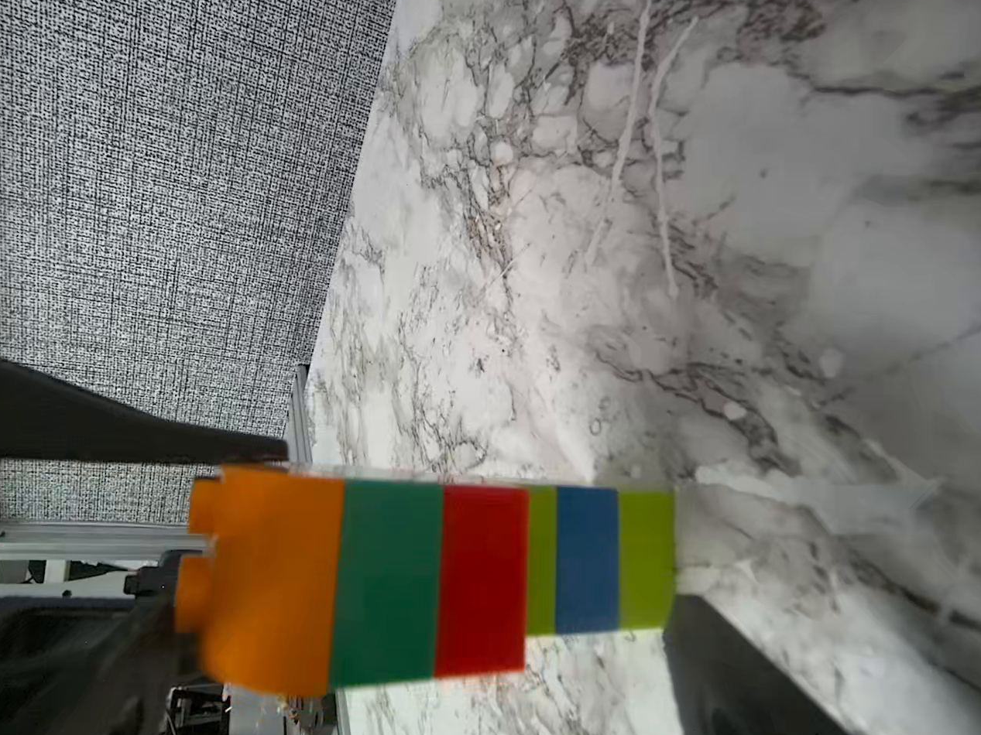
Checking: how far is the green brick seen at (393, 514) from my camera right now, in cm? 10.0
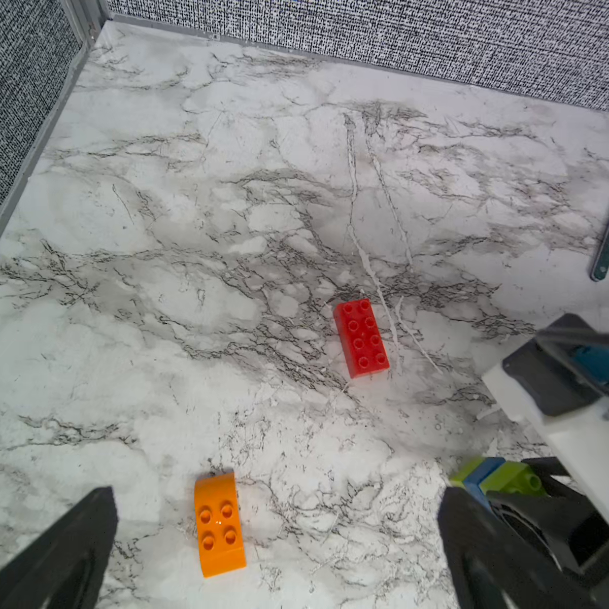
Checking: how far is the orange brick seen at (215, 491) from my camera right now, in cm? 25.7
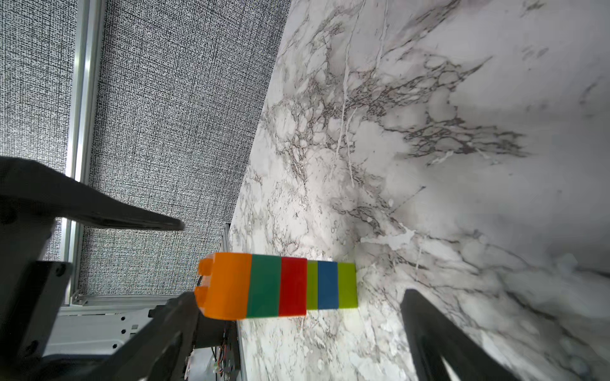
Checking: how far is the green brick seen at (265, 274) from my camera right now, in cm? 13.7
